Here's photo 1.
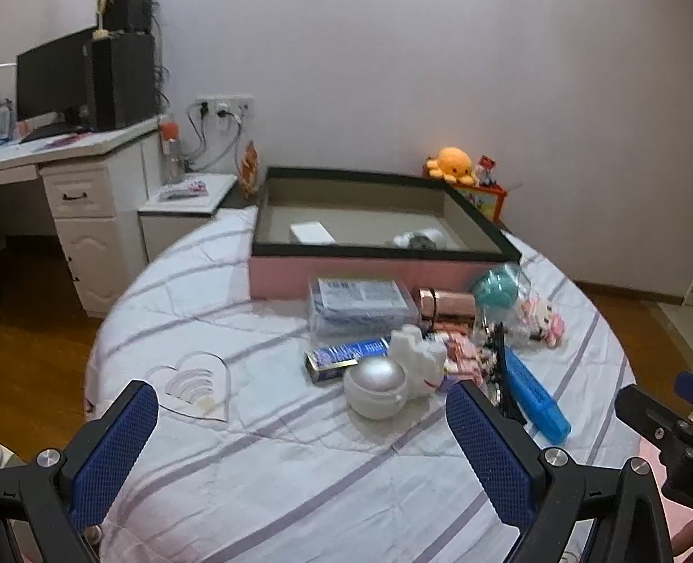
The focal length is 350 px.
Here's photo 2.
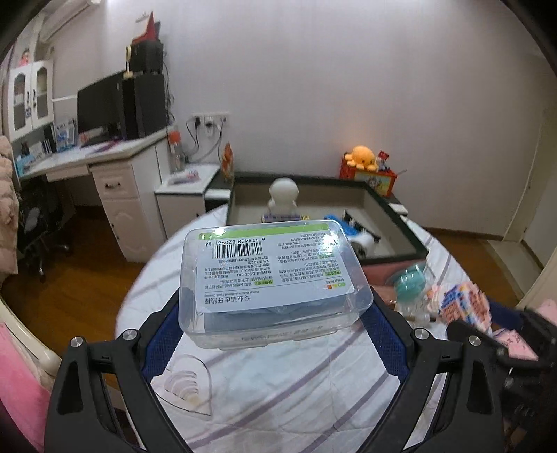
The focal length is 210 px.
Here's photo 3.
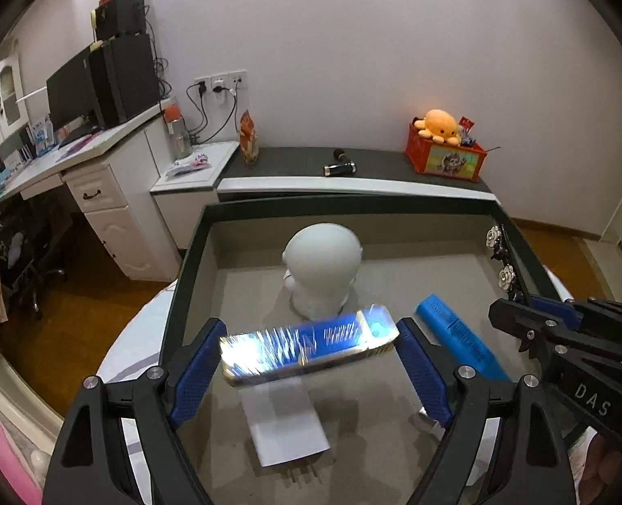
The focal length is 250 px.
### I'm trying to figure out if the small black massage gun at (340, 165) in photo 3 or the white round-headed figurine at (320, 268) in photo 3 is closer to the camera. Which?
The white round-headed figurine

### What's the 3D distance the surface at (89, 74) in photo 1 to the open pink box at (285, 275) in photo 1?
1.202 m

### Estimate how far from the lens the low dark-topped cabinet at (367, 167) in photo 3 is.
0.966 m

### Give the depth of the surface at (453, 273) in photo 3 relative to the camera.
0.210 m

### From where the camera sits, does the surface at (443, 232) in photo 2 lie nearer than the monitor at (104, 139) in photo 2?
No

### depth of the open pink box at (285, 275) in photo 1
0.311 m

